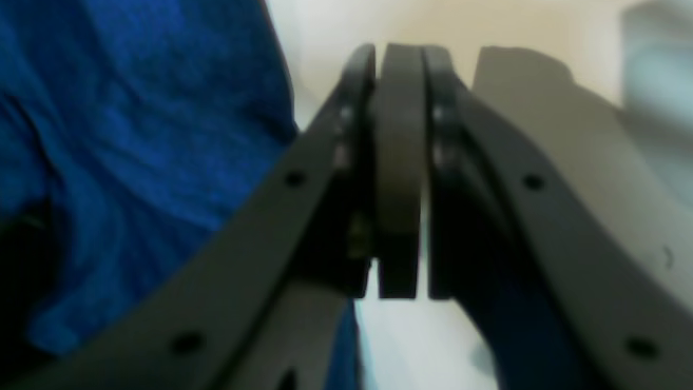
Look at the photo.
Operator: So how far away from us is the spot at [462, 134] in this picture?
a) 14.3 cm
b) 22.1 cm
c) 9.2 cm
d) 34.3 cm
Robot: c)
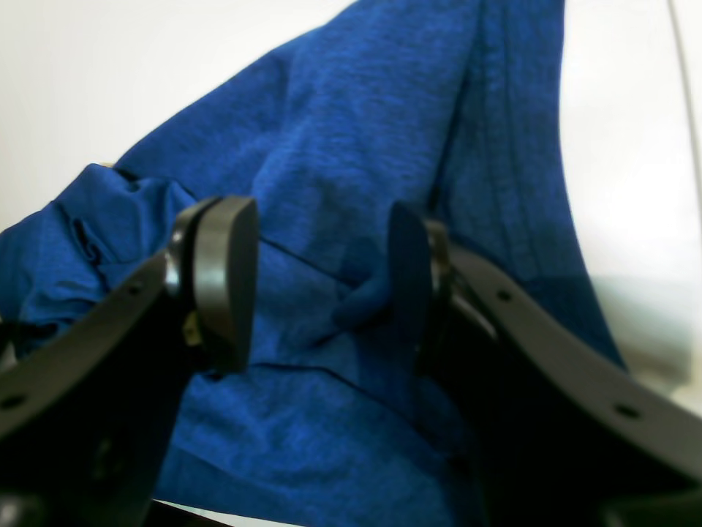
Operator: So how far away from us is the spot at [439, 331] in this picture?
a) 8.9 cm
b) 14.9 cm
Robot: a)
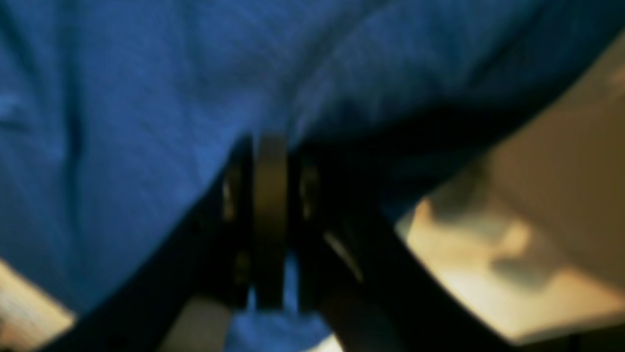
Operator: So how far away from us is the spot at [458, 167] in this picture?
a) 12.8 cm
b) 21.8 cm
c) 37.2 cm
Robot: a)
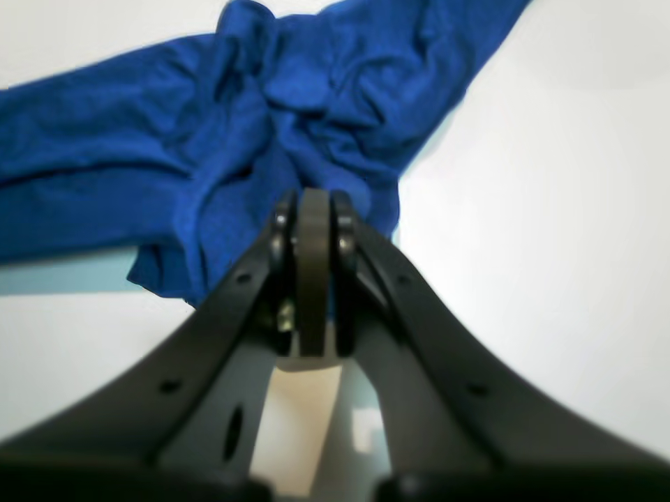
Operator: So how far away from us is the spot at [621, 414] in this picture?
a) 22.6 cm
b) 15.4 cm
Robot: a)
